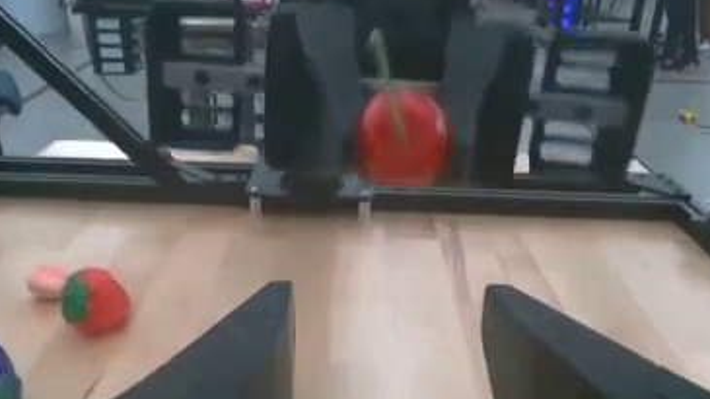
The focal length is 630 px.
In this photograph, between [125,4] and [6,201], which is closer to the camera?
[6,201]

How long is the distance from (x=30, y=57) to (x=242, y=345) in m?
0.608

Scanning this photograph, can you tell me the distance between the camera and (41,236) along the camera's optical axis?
560 millimetres

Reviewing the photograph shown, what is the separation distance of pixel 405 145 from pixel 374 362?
277 mm

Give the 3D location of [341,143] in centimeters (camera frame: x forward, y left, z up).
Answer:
(19.4, 0.4, 1.7)

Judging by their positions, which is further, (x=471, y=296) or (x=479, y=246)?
(x=479, y=246)

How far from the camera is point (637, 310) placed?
493 mm

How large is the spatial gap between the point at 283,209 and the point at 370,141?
0.476 meters

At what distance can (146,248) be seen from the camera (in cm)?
55.0

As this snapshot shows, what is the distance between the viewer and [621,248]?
0.595 m

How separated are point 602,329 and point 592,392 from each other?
428mm

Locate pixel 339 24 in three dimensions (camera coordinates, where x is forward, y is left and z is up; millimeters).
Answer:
(217, 6, 59)

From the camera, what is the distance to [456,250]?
57.5 centimetres

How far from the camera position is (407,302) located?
0.488m

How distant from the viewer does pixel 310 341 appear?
1.420 ft

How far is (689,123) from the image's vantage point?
3.985m

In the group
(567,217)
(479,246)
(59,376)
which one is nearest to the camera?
(59,376)

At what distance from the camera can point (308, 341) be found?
1.419 ft

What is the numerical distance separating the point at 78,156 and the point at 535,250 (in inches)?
19.51

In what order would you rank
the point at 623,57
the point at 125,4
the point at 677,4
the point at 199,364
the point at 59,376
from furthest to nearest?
the point at 677,4 → the point at 125,4 → the point at 59,376 → the point at 623,57 → the point at 199,364

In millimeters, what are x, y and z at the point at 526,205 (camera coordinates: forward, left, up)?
(654, -174, -6)

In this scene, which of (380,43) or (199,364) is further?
(380,43)

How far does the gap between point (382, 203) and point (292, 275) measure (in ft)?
0.534
